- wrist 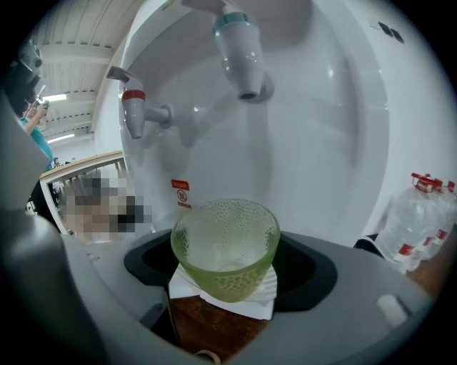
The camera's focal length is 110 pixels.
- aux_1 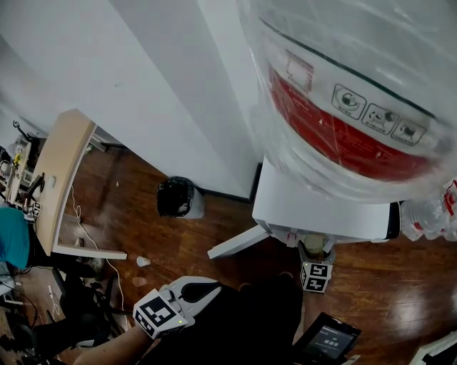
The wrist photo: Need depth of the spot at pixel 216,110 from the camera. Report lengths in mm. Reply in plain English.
I'd estimate 102 mm.

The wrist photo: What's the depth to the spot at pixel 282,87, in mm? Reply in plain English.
Close to 75 mm.

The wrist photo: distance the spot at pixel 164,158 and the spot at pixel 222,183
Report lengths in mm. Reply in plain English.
That's roughly 96 mm.

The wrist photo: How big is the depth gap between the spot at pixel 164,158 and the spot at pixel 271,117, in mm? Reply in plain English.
Looks like 58 mm.

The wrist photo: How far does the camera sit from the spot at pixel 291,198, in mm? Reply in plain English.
Close to 103 mm.

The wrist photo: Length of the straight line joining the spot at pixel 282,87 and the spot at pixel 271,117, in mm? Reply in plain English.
The distance is about 32 mm.

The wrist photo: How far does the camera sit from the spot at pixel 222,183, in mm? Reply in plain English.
Maybe 125 mm.

